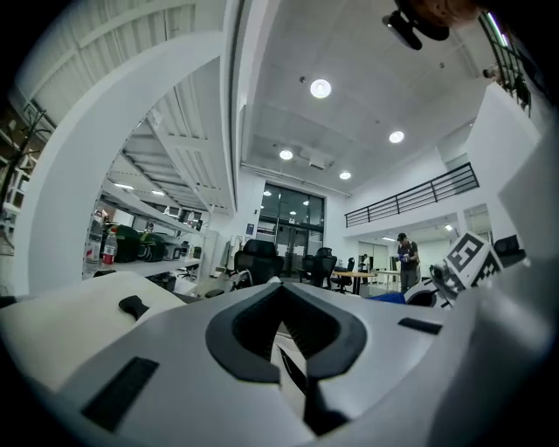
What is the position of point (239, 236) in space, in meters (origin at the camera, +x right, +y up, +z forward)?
(-1.648, -0.747, 5.255)

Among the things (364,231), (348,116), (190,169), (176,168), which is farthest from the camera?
(364,231)

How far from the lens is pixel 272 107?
153.98 inches

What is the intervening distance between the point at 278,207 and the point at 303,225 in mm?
1537

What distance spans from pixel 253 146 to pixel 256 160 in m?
0.735

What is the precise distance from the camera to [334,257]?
2076 millimetres

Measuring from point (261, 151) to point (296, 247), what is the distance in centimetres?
495.4

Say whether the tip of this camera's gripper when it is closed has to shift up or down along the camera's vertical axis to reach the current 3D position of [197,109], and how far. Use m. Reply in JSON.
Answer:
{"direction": "up", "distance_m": 1.507}

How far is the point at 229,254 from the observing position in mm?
4925

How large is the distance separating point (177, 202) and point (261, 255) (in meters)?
1.742

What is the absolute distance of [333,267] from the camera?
2.094 m

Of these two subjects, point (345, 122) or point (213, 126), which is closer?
point (213, 126)

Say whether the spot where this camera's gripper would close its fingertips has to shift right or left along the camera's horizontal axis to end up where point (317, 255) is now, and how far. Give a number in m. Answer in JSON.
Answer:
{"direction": "right", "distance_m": 0.606}

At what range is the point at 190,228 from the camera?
1.417 m

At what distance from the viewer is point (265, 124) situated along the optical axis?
461.9cm

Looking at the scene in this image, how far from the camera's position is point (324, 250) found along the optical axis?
6.806ft

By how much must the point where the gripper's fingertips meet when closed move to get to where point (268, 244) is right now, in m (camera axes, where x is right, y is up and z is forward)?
(-0.127, -0.233, 1.269)

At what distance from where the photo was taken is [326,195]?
683.5cm

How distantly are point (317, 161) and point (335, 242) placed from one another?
3896 millimetres

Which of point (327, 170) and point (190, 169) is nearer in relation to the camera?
point (190, 169)

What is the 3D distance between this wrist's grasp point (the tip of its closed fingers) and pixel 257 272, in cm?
122.5

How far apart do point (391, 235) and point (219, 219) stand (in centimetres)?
759.3

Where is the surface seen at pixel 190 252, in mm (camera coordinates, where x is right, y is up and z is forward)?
(-1344, -527, 1734)

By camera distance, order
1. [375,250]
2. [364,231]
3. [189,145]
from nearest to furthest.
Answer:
[189,145]
[364,231]
[375,250]

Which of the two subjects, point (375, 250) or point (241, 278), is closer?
point (241, 278)

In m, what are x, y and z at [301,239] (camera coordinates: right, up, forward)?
(1.060, -1.042, 6.220)

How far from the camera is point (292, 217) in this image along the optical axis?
20.946ft
